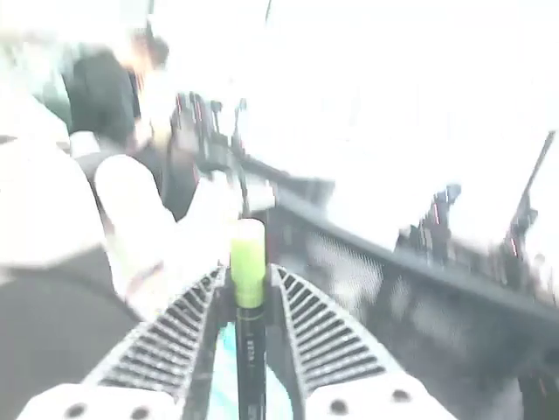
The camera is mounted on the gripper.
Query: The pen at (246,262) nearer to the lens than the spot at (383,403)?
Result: nope
